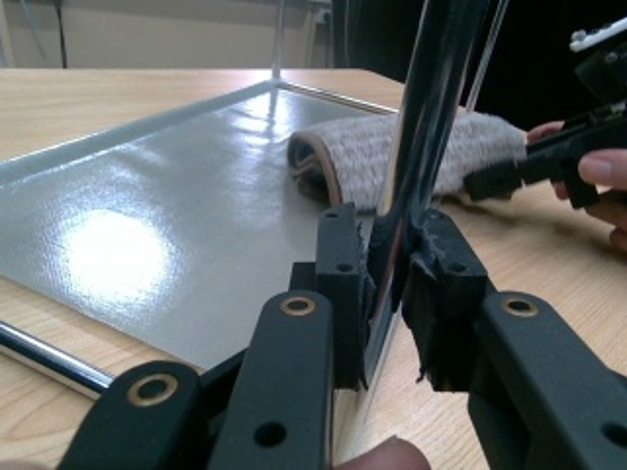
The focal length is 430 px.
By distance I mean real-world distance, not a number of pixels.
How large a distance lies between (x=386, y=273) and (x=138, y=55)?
1723 mm

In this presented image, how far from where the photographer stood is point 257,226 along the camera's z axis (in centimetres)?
28.1

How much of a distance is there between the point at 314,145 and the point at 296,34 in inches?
71.01

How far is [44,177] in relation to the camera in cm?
29.7

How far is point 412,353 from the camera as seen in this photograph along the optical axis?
0.201 metres

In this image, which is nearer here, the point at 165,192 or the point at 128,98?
the point at 165,192

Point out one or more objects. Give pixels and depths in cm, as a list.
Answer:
- slipper (365, 157): 29.4 cm

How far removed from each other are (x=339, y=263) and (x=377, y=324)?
23 mm

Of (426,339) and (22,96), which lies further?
(22,96)

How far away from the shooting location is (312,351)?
0.063 m

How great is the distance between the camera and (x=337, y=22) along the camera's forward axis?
1577mm

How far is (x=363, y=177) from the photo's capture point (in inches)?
11.44

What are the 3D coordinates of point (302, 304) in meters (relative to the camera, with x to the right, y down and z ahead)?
(-0.002, 0.012, 0.076)

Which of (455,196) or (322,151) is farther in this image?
(455,196)

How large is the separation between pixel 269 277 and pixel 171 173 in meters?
0.139

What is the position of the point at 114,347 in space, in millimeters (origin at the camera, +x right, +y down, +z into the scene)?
(-84, 48, 184)

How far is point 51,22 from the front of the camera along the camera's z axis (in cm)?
136.3

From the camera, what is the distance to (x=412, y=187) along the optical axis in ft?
0.281
